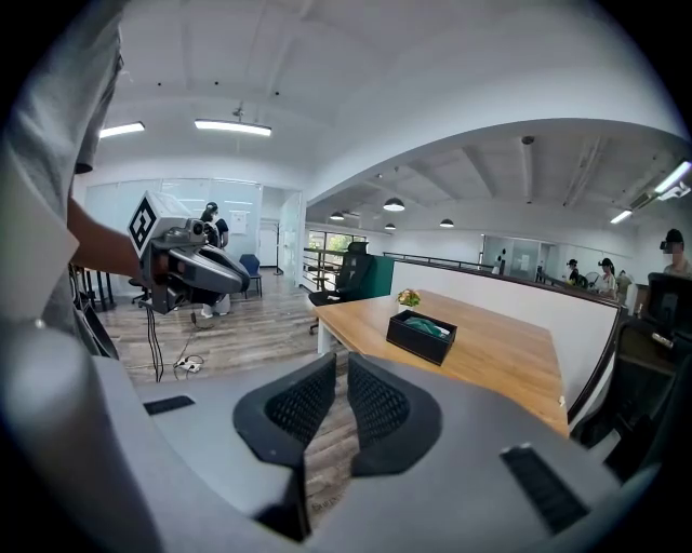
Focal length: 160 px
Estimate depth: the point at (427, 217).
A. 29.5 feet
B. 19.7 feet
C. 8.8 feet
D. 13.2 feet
B
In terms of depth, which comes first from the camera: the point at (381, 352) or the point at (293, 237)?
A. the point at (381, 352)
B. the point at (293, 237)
A
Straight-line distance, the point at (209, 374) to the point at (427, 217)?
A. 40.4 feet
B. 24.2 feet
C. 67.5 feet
B
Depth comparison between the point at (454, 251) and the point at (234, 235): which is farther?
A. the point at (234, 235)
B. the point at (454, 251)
B
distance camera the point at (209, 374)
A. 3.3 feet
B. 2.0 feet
A
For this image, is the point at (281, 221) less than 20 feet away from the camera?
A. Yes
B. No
A
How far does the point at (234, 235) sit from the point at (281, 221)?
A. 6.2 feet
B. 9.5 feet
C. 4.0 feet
A
